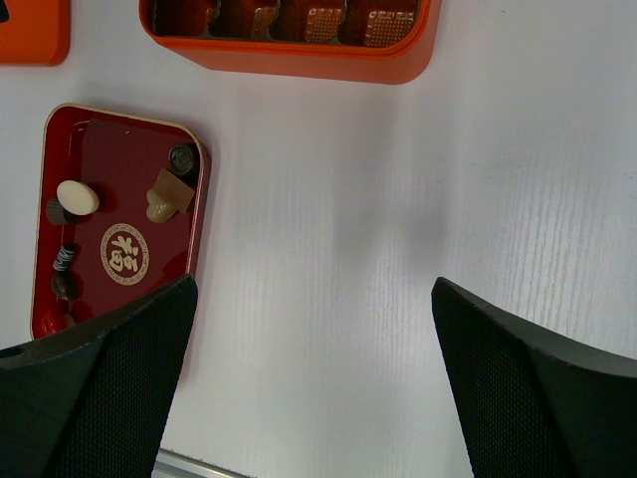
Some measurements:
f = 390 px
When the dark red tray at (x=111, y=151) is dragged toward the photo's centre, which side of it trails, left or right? Left
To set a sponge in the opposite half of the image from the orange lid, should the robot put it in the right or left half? Right
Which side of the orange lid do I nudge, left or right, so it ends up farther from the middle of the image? Right
